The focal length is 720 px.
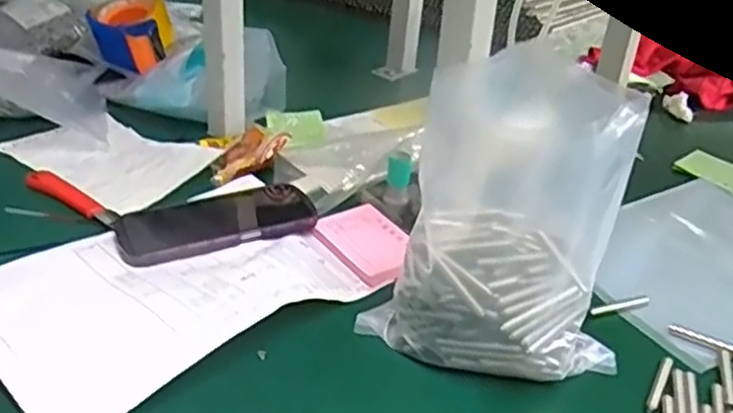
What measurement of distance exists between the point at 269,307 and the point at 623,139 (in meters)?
0.269

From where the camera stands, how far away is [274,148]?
73.7 cm

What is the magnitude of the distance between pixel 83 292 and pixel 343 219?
0.230 meters

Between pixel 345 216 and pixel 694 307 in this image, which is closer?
pixel 694 307

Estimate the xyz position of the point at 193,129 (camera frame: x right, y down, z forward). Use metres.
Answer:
(-0.205, -0.092, 0.860)

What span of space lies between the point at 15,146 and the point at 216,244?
0.335m

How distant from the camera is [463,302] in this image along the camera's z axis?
480 millimetres

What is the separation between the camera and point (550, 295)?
47.6 centimetres

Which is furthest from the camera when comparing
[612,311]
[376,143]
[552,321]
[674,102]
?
[674,102]

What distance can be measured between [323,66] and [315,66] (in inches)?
0.59

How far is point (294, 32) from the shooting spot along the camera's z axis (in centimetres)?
127.3

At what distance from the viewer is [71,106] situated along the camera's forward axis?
0.878 metres

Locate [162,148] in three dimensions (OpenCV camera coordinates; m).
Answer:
(-0.226, -0.064, 0.802)

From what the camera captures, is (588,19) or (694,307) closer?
(694,307)

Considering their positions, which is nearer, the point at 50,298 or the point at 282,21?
the point at 50,298

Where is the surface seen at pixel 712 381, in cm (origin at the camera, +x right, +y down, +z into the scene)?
(25.0, 12.6, 52.3)

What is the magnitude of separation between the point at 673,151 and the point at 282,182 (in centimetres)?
47.3

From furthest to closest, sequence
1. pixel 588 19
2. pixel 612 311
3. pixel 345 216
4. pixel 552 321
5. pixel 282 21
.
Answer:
pixel 282 21 → pixel 588 19 → pixel 345 216 → pixel 612 311 → pixel 552 321

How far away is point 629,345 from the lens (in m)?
0.554

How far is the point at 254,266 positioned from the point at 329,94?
580mm

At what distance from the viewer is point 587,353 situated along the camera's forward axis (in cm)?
53.2

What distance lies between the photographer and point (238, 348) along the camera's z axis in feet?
1.643

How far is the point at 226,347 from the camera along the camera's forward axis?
49.7cm
